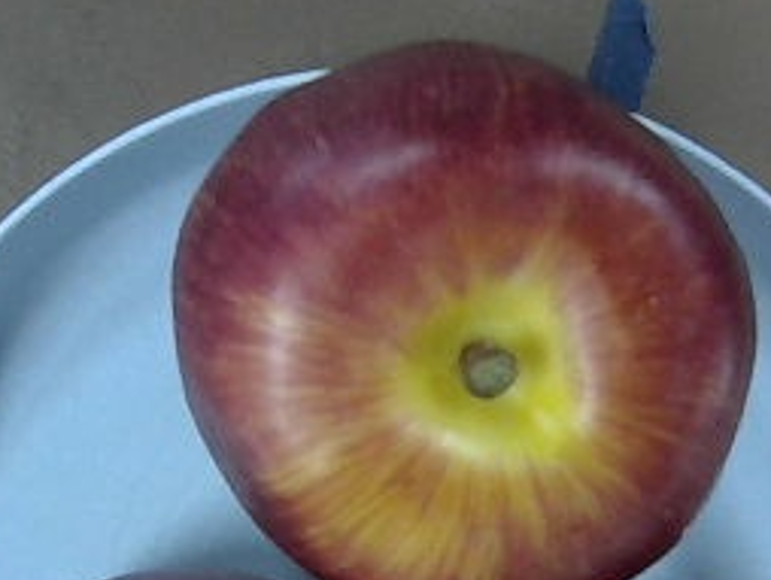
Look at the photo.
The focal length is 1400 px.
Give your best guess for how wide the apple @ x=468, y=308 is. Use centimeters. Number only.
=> 7.5
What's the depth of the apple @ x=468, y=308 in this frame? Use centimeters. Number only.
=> 16.7
